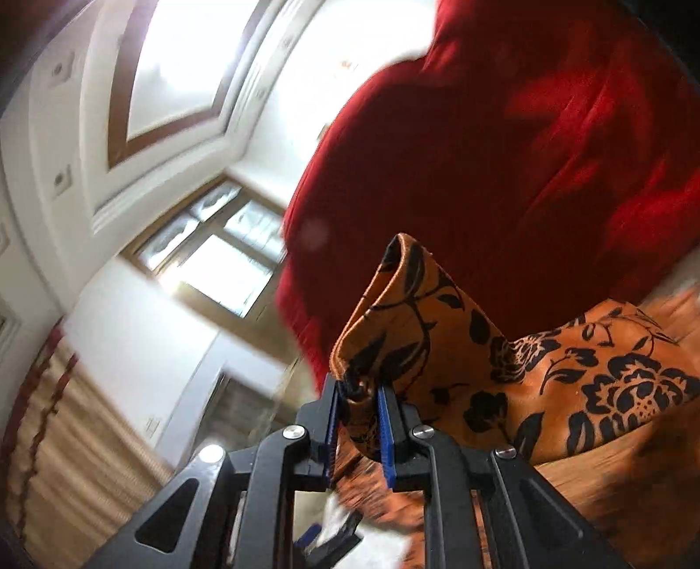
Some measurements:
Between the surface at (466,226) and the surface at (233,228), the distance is 3.31 meters.
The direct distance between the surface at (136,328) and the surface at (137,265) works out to 0.67 meters.
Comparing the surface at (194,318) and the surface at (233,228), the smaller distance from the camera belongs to the surface at (194,318).
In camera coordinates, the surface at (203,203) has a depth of 3.04 meters.
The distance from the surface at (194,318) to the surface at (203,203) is 1.71 meters.
